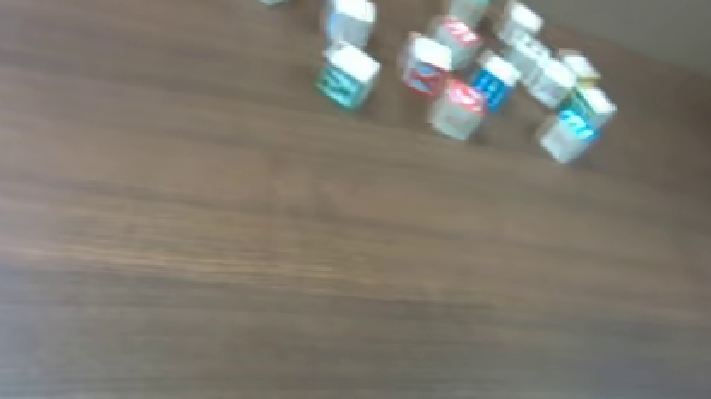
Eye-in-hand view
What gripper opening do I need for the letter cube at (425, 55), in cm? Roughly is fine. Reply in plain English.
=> The span of the letter cube at (425, 55) from edge to edge is 4 centimetres.
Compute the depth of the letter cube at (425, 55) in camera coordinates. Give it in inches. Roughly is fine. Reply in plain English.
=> In this image, the depth of the letter cube at (425, 55) is roughly 18 inches.
